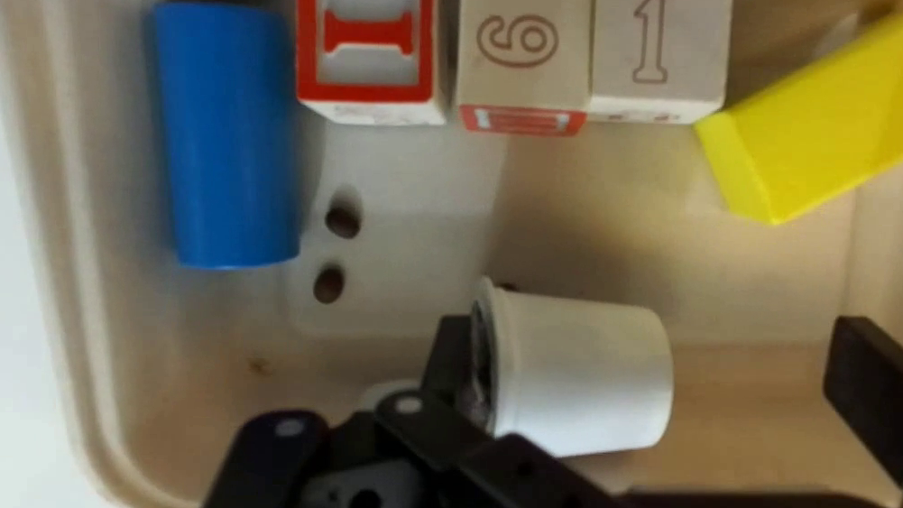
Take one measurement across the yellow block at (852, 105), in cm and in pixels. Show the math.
Physical span: about 2.9 cm
Endpoints: (828, 56), (885, 170)
Span in pixels = sqrt((885 - 828)^2 + (170 - 56)^2) = 127 px
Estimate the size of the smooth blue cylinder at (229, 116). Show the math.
Physical span: about 6.1 cm
Endpoints: (218, 3), (245, 267)
Span in pixels = sqrt((245 - 218)^2 + (267 - 3)^2) = 265 px
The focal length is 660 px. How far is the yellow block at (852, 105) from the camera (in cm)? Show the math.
Distance = focal length * physical span / span in pixels = 660 * 2.9 / 127 = 15.1 cm
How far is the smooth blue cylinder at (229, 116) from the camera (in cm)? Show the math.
Distance = focal length * physical span / span in pixels = 660 * 6.1 / 265 = 15.2 cm
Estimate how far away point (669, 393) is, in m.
0.154
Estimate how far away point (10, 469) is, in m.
0.204
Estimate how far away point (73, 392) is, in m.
0.154
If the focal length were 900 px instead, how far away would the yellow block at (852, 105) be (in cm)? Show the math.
Distance = focal length * physical span / span in pixels = 900 * 2.9 / 127 = 20.6 cm
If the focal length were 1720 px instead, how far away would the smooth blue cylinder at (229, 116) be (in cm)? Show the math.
Distance = focal length * physical span / span in pixels = 1720 * 6.1 / 265 = 39.6 cm
